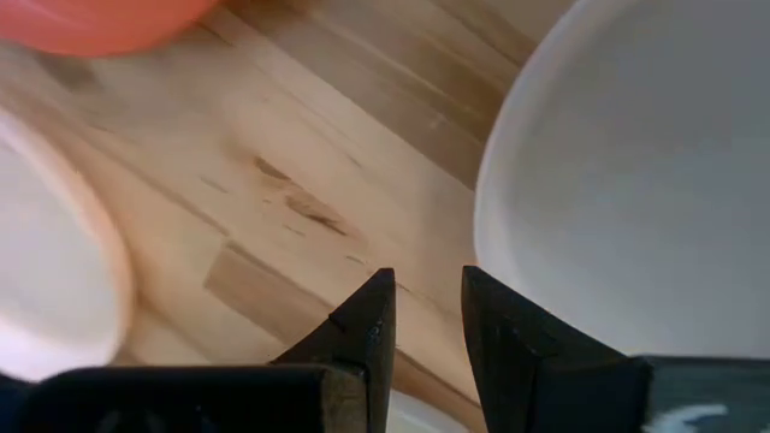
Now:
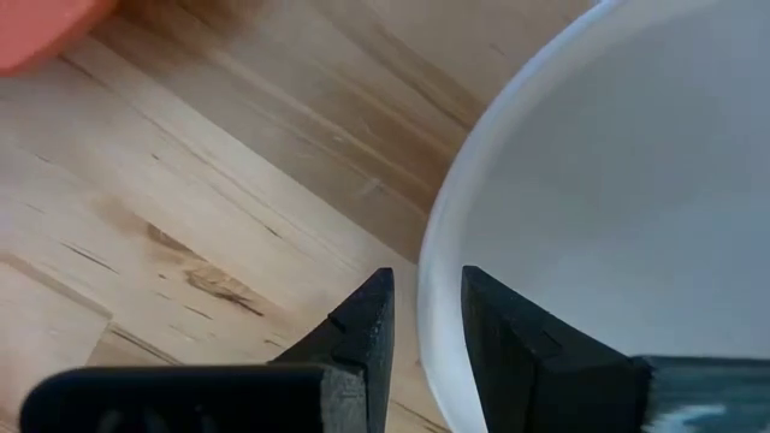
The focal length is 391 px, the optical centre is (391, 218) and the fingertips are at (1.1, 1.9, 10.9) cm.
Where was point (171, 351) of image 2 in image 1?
[272, 264]
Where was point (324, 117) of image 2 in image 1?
[400, 63]
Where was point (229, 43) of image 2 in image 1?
[325, 3]
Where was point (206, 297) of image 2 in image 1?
[301, 219]
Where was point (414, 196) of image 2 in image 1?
[472, 128]
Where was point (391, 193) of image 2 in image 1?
[453, 126]
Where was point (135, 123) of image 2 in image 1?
[252, 74]
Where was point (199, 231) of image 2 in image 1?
[296, 162]
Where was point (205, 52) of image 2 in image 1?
[307, 12]
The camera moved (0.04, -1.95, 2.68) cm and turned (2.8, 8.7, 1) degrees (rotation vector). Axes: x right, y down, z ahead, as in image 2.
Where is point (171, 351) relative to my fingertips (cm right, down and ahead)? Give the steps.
Match in image 1: (272, 264)
Lens distortion: small
Corrected for the turn = (272, 264) rotated by (-2.8, -8.7, -1) degrees = (203, 290)
Parallax in y = 290 - 351 = -61 px
Pixels from centre = 290 - 218 = 72 px
Depth = (focal length * move down - pixels from centre * move ahead) / parallax = (391 * (-1.95) - 72 * 2.68) / (-61) = (-762.45 - 192.96) / (-61) = -955.41 / (-61) = 15.7 cm
Right of the camera ≈ -9.0 cm
Down from the camera ≈ 5.4 cm
From the fingertips = (right, down, depth) - fingertips = (-9.0, 5.4, 15.7) - (1.1, 1.9, 10.9) = (-10.1, 3.5, 4.8) cm
If I closed now, would that point be between the fingertips? no
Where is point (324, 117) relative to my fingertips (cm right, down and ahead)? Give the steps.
Match in image 1: (400, 63)
Lens distortion: small
Corrected for the turn = (400, 63) rotated by (-2.8, -8.7, -1) degrees = (338, 84)
Parallax in y = 84 - 117 = -33 px
Pixels from centre = 84 - 218 = -134 px
Depth = (focal length * move down - pixels from centre * move ahead) / parallax = (391 * (-1.95) - (-134) * 2.68) / (-33) = (-762.45 - (-359.12)) / (-33) = -403.33 / (-33) = 12.2 cm
Right of the camera = (x - centre x) * depth / focal length = (324 - 391) * 12.2 / 391 = -2.1 cm
Down from the camera = (y - centre y) * depth / focal length = (117 - 218) * 12.2 / 391 = -3.2 cm
From the fingertips = (right, down, depth) - fingertips = (-2.1, -3.2, 12.2) - (1.1, 1.9, 10.9) = (-3.2, -5.1, 1.3) cm
If I closed now, would that point be between the fingertips? no
